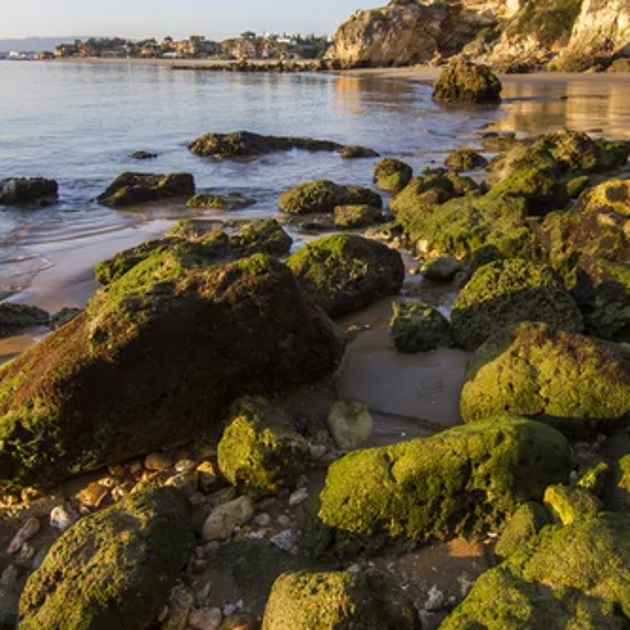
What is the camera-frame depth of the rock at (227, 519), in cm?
382.2
